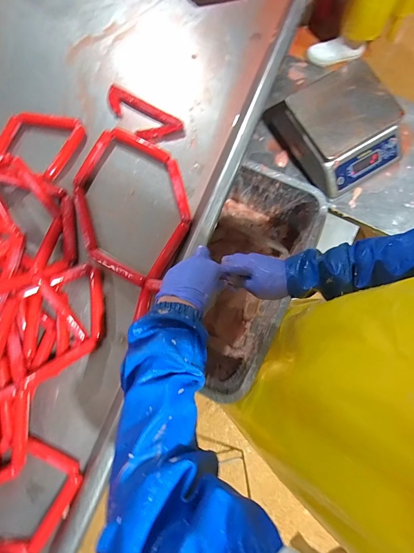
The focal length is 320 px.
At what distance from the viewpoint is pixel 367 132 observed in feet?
2.399

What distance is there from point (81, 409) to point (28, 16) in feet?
3.051

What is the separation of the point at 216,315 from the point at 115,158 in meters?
0.446

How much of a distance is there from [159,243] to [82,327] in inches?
9.58

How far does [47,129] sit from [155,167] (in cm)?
27.3

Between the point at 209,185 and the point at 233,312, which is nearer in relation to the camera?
the point at 209,185

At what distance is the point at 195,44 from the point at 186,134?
0.716 ft

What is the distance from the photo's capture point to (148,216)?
2.326ft

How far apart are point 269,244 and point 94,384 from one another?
0.541 m

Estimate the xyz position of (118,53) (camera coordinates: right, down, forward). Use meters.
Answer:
(-0.210, -0.529, 0.750)

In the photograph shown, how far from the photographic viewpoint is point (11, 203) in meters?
0.683

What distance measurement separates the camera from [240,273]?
53.0 cm

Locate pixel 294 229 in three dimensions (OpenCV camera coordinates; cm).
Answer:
(24.9, -13.5, 90.4)

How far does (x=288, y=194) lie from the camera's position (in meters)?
0.774

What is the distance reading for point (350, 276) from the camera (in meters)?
0.457

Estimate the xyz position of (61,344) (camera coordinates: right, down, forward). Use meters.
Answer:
(-0.276, 0.129, 0.599)

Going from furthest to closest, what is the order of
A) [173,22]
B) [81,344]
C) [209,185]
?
1. [173,22]
2. [209,185]
3. [81,344]

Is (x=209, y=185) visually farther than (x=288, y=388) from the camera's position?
Yes

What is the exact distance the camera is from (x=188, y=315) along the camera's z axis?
0.388 m

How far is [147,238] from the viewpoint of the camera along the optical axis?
0.720 meters

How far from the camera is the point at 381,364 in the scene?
256 millimetres

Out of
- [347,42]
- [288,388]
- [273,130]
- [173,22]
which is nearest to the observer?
[288,388]

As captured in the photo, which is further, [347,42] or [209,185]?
[347,42]
